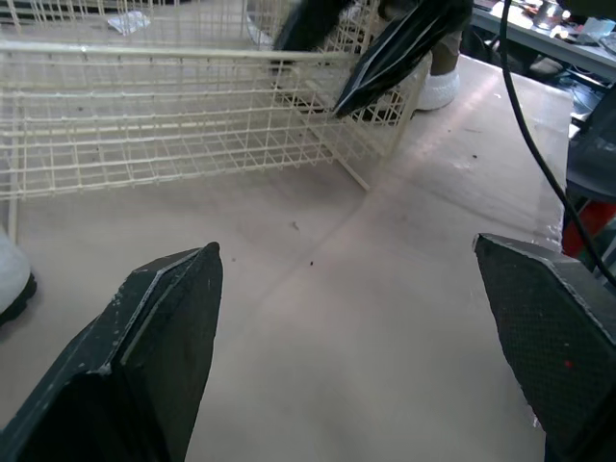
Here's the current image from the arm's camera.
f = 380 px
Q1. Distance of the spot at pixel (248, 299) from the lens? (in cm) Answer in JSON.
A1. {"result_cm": 20.7}

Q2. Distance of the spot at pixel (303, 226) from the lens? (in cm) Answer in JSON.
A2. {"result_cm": 26.1}

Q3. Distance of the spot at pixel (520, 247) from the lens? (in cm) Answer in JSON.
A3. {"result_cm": 8.1}

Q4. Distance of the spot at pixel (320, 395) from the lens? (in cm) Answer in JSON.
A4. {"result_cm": 17.4}

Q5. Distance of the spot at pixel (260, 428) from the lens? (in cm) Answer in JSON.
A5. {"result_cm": 15.7}

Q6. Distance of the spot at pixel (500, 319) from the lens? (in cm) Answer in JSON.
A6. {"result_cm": 8.8}

